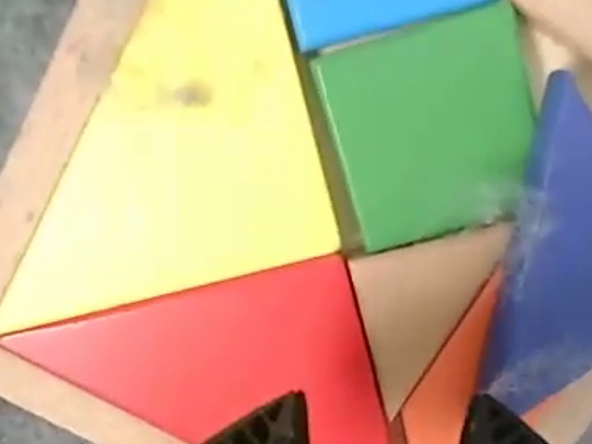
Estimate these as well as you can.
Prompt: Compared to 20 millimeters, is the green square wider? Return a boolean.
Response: true

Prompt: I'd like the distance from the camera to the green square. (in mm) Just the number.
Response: 124

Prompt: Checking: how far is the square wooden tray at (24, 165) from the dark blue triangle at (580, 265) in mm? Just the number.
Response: 99

